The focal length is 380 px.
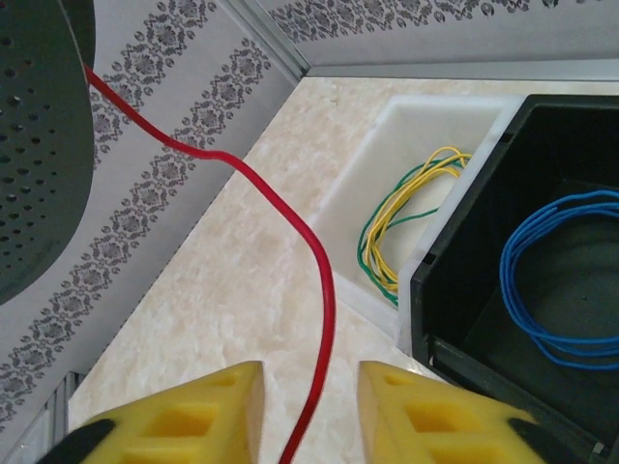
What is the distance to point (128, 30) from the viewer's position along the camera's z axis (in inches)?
23.12

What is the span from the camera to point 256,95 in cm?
72.6

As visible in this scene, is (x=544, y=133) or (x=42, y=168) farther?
(x=544, y=133)

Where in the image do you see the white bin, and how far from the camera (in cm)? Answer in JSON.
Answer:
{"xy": [387, 145], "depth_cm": 33.6}

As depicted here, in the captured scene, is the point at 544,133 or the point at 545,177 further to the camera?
the point at 545,177

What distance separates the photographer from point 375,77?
0.547 m

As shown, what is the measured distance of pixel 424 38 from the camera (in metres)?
0.457

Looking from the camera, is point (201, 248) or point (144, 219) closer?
point (201, 248)

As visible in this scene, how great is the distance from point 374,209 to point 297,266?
0.124m

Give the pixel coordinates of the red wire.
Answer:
(329, 291)

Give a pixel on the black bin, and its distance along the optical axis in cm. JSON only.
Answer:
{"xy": [455, 320], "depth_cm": 25.3}

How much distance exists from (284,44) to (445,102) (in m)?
0.497

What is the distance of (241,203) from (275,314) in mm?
238

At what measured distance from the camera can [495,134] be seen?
241 millimetres

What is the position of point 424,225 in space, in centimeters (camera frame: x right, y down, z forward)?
(10.2, -0.9, 33.8)

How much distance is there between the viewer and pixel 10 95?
7.8 centimetres

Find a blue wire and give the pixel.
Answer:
(510, 275)

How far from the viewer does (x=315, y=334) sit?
364 mm

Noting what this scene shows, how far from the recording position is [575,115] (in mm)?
216

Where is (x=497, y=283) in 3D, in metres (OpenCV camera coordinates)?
(0.133, 0.034, 0.269)

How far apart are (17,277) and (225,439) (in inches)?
3.99
